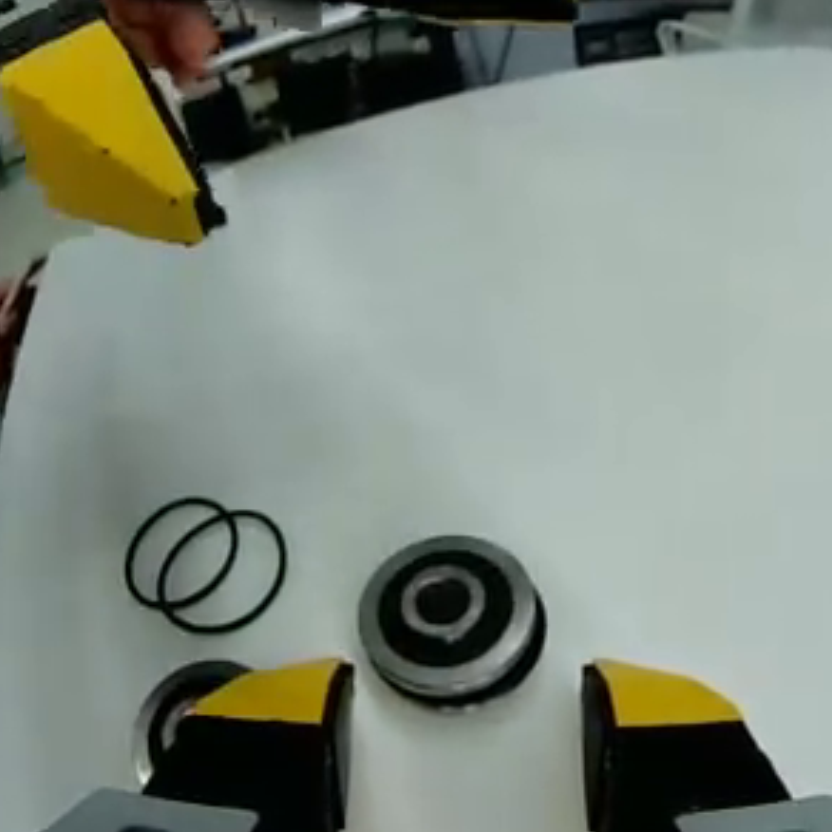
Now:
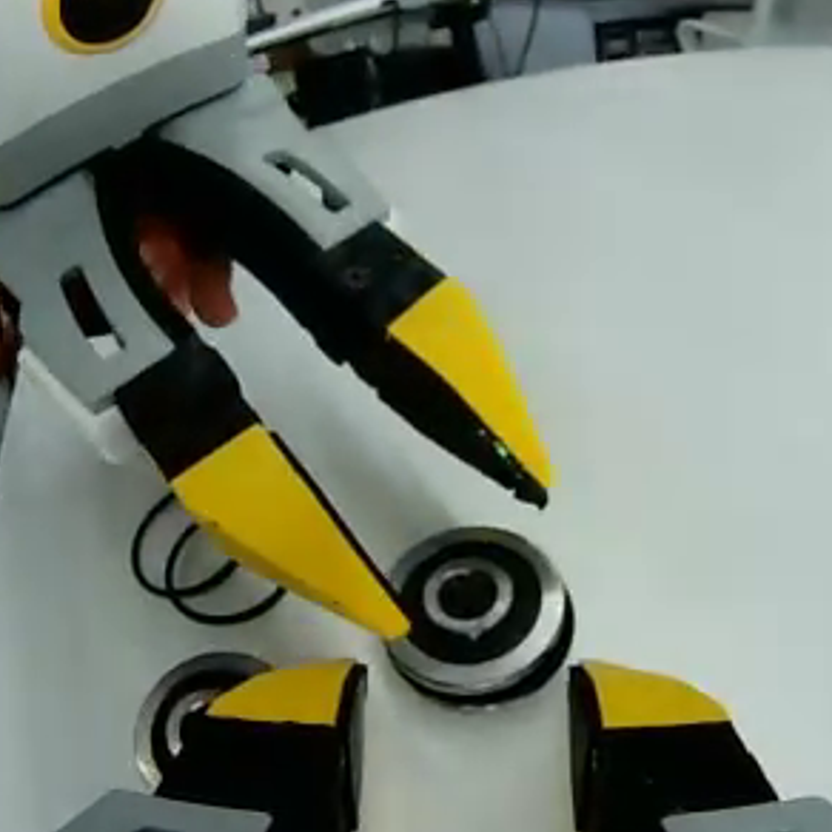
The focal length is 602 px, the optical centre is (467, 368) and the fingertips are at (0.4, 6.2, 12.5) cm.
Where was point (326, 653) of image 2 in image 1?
[310, 655]
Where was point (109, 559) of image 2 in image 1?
[103, 572]
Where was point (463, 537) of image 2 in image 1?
[439, 546]
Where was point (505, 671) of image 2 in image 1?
[480, 673]
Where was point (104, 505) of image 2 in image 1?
[97, 517]
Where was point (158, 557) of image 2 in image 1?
[150, 569]
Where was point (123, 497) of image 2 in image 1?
[117, 508]
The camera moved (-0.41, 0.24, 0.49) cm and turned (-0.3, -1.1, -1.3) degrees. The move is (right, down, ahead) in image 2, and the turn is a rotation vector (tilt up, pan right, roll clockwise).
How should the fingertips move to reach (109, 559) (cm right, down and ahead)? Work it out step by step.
Same point in image 1: (103, 572)
Lens distortion: too large to triangulate
Depth by eye ≈ 16.3 cm
Right of the camera ≈ -11.5 cm
Down from the camera ≈ 6.2 cm
From the fingertips = (right, down, depth) − fingertips = (-11.5, 6.2, 16.3) − (0.4, 6.2, 12.5) = (-11.9, 0.0, 3.8) cm
If I closed now, would that point be between the fingertips? no
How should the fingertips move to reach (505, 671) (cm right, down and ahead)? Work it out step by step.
Same point in image 1: (480, 673)
Lens distortion: too large to triangulate
Depth by eye ≈ 11.0 cm
Right of the camera ≈ 0.8 cm
Down from the camera ≈ 6.1 cm
From the fingertips = (right, down, depth) − fingertips = (0.8, 6.1, 11.0) − (0.4, 6.2, 12.5) = (0.4, -0.1, -1.5) cm
If I closed now, would that point be between the fingertips? yes
